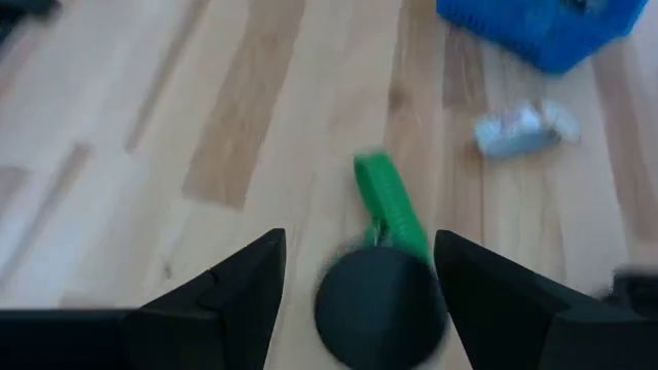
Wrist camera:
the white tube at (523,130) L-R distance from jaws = 12 cm to the right
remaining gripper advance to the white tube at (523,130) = 12 cm
